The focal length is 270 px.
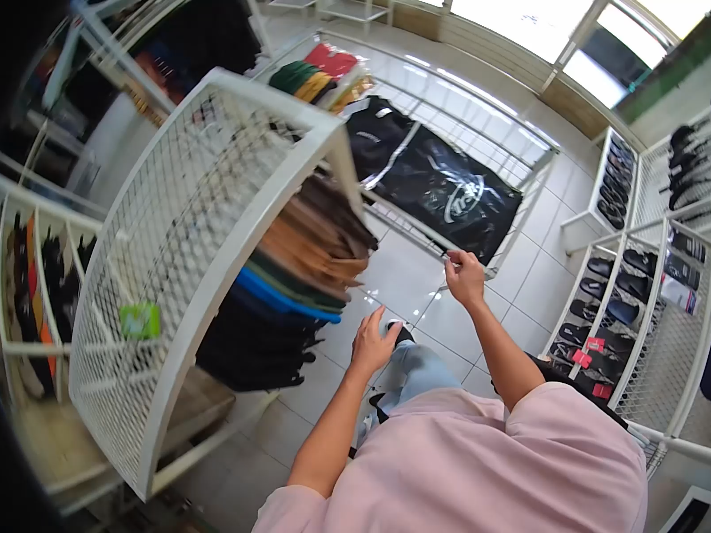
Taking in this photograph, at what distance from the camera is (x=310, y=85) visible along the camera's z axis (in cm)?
86.9

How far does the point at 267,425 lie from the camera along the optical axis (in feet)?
4.207

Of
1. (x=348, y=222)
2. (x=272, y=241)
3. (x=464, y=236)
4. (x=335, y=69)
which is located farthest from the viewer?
(x=335, y=69)

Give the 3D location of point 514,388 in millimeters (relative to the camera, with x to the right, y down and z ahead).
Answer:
(259, 208, 368)

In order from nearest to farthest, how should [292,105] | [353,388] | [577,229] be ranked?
[292,105], [353,388], [577,229]

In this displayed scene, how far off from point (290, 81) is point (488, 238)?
93.2cm

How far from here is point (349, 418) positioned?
41.7 centimetres

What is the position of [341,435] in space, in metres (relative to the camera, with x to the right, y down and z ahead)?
(-0.033, 0.274, 0.385)

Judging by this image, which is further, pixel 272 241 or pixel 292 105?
pixel 272 241

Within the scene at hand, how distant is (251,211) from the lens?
36.8 cm

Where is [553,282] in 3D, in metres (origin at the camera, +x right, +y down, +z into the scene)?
(1.126, 0.095, 1.275)

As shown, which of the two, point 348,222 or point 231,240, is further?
point 348,222

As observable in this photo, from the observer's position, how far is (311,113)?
0.384 m

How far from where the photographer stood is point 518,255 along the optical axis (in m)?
1.349

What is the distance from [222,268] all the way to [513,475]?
0.428m

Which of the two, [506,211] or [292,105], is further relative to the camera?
[506,211]

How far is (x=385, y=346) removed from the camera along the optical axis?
505mm

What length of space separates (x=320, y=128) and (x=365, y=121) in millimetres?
613

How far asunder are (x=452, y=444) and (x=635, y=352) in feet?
2.565

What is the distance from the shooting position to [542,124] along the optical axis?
1.505 meters

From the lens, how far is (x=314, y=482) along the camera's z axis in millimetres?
316

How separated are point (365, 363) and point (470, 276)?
0.281 metres

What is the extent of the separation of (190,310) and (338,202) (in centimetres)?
41.2
